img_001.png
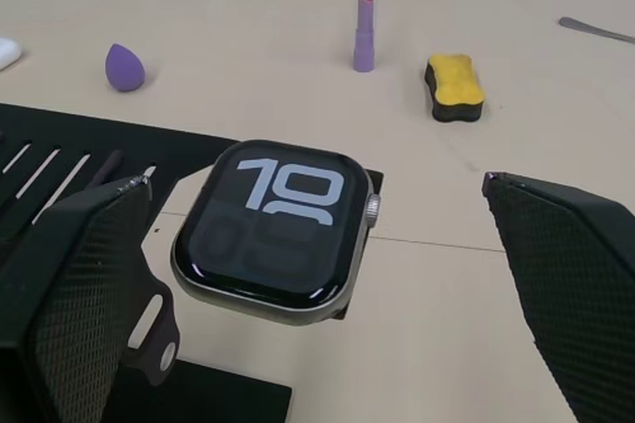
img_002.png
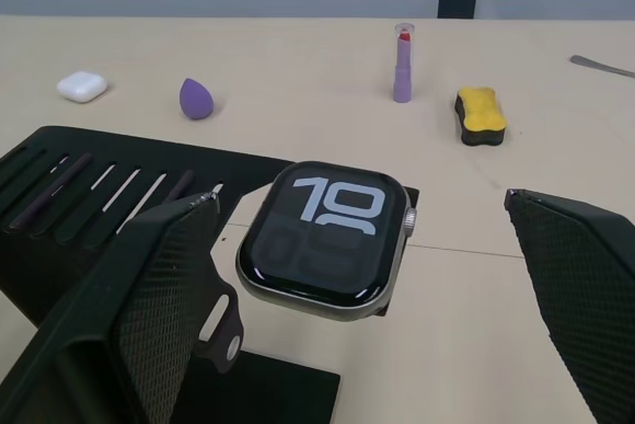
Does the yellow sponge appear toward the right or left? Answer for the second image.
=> Right.
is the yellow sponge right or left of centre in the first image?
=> Right.
